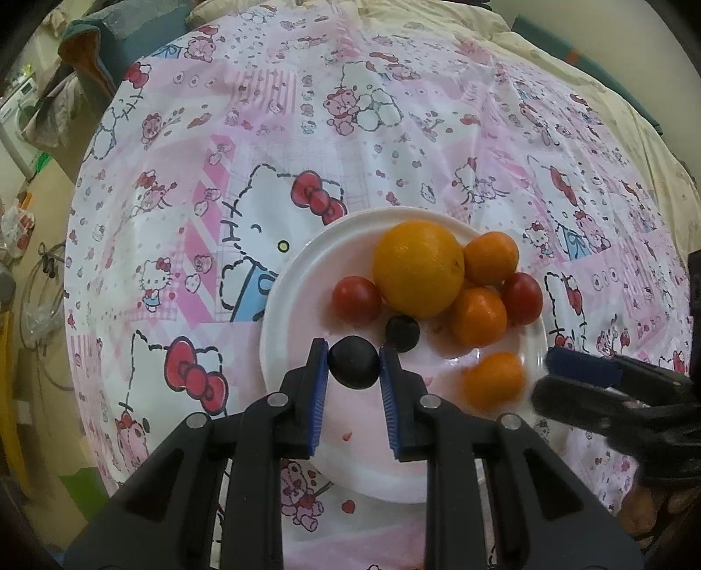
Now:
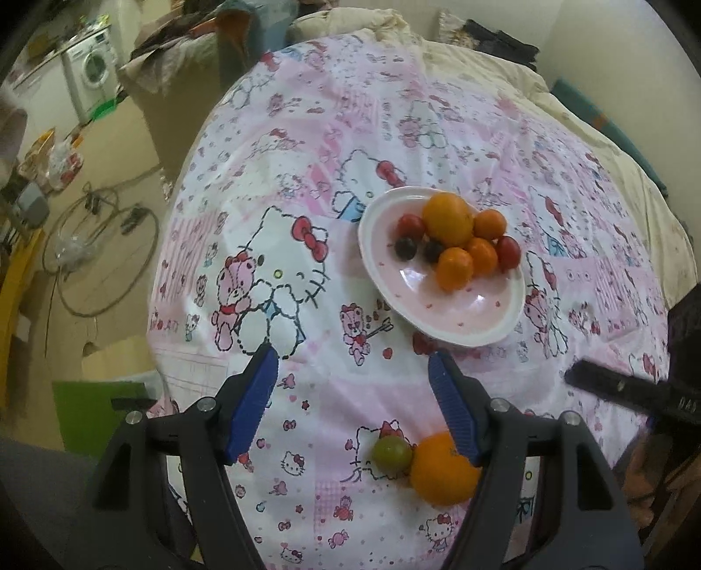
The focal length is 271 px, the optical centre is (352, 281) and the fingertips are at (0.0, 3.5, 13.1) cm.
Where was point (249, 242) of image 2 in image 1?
[128, 396]
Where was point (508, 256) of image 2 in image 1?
[524, 307]
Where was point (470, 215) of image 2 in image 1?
[457, 251]
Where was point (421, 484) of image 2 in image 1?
out of view
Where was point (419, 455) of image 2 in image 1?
out of view
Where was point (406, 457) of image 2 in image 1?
out of view
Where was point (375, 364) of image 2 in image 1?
[334, 522]
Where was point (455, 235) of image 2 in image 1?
[435, 302]
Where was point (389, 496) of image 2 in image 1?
out of view
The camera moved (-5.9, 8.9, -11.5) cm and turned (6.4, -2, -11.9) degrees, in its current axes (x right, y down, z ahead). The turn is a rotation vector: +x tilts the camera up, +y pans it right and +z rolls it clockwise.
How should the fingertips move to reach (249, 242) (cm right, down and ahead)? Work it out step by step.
In image 1: (128, 396)
Lens distortion: too large to triangulate
Depth ≈ 22.6 cm
Right of the camera ≈ -9.0 cm
Down from the camera ≈ -3.4 cm
Offset = (right, down, depth) − fingertips = (-9.0, -3.4, 22.6) − (0.0, 3.5, 13.1) = (-9.0, -6.9, 9.5) cm
Between the fingers? no
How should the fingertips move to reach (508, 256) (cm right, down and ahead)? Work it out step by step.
In image 1: (524, 307)
Lens distortion: too large to triangulate
Depth ≈ 26.6 cm
Right of the camera ≈ 17.6 cm
Down from the camera ≈ -2.8 cm
Offset = (right, down, depth) − fingertips = (17.6, -2.8, 26.6) − (0.0, 3.5, 13.1) = (17.6, -6.3, 13.5) cm
Between the fingers? no
